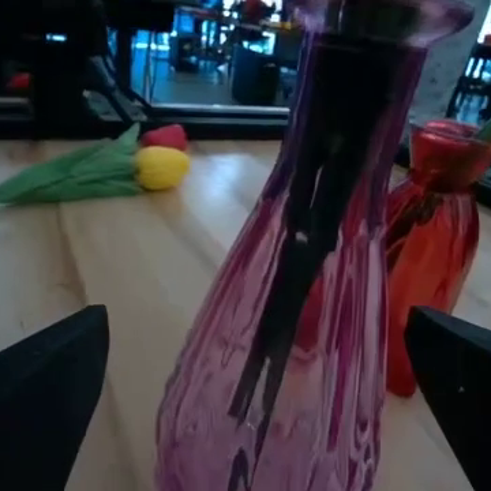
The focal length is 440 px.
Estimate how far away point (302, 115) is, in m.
0.080
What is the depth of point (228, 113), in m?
0.556
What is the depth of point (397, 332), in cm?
18.7
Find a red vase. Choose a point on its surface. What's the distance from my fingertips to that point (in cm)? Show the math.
Where the fingertips would meet: at (263, 323), depth ≈ 10.9 cm
Red vase: at (430, 202), depth ≈ 17.0 cm
Ahead = object depth - fingertip depth = 17.0 - 10.9 = 6.1 cm
Right of the fingertips ≈ 7.1 cm
Down from the fingertips ≈ -3.6 cm
Straight-line distance = sqrt(ahead^2 + right^2 + down^2) = sqrt(6.1^2 + 7.1^2 + (-3.6)^2) = 10.0 cm
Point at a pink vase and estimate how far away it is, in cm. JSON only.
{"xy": [269, 420], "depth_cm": 9.7}
